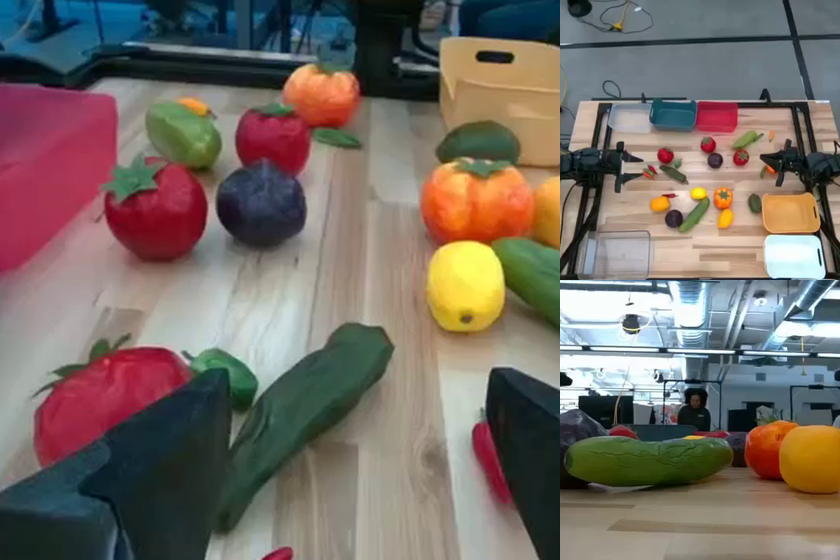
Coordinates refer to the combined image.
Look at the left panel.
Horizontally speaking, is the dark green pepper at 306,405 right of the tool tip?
No
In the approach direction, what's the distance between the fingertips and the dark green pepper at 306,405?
About 4.5 in
